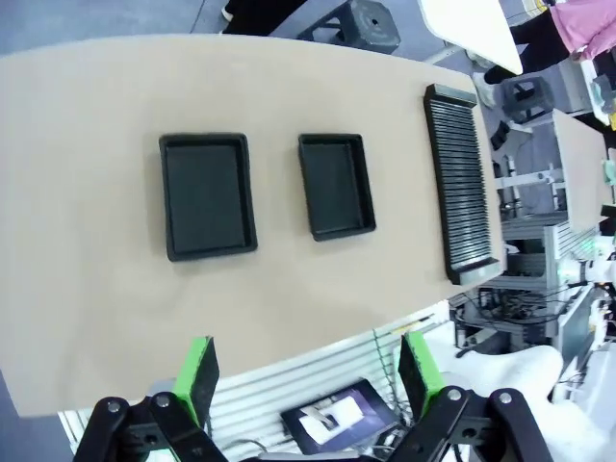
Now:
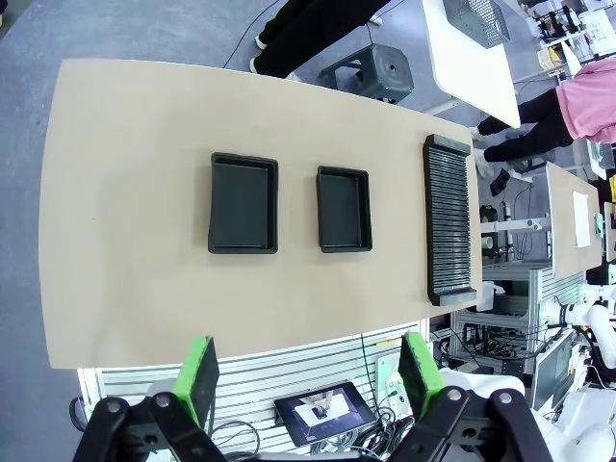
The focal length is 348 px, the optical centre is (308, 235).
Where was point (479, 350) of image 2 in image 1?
[496, 315]
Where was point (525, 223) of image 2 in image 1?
[534, 177]
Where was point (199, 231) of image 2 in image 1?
[156, 236]
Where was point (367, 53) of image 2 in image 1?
[345, 9]
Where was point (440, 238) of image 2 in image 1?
[454, 205]
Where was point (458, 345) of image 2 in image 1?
[474, 311]
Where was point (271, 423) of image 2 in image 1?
[280, 437]
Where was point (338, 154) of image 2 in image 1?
[322, 117]
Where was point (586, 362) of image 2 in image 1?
[606, 317]
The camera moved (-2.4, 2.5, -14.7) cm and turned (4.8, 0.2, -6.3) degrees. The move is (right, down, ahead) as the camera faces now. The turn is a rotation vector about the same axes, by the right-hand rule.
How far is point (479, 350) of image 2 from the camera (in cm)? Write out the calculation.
In image 1: (496, 315)
Lens distortion: too large to triangulate
Estimated depth ≈ 200.1 cm
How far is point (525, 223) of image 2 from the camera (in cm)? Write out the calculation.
In image 1: (534, 177)
Lens distortion: too large to triangulate
Estimated depth ≈ 161.1 cm
